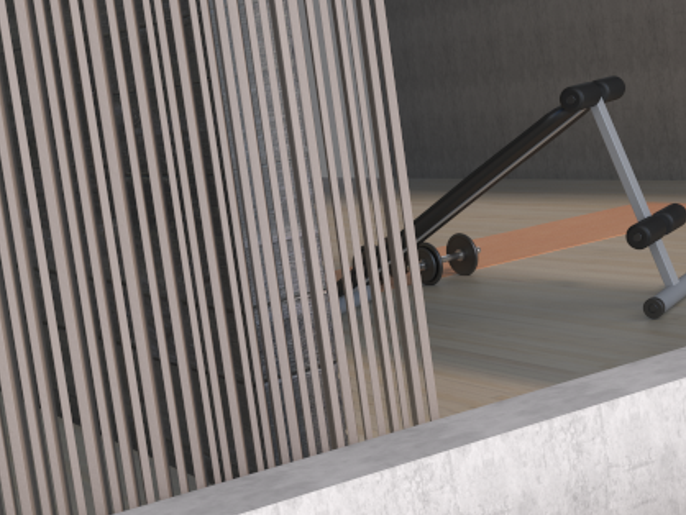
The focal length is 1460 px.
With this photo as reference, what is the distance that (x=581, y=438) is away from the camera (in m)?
2.63

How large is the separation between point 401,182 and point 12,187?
28.8 inches

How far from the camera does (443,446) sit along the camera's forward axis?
2.51m

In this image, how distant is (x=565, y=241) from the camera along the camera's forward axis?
6.38 meters

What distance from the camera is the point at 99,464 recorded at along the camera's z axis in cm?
240

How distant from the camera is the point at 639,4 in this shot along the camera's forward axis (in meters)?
8.04

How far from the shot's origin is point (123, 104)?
2.38m

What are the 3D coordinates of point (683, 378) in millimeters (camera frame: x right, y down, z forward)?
(639, 226, 2750)

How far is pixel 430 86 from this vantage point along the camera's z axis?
392 inches

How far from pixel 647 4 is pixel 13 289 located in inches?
247

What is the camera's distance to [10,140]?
232 centimetres

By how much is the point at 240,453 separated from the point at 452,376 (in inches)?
67.4

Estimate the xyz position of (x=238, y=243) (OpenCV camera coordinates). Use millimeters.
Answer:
(-179, -24, 2497)

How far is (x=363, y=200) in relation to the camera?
2.62 meters

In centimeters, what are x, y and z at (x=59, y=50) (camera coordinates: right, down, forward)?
(-45, -33, 232)

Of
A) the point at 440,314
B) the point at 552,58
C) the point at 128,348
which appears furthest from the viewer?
the point at 552,58

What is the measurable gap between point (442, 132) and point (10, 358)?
7777 mm

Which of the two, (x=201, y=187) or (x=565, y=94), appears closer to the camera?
(x=201, y=187)

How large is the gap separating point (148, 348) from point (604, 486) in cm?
87

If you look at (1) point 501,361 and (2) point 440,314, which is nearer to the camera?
(1) point 501,361

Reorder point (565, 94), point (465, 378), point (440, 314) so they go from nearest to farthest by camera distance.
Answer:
point (465, 378) < point (565, 94) < point (440, 314)

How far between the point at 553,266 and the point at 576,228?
98cm
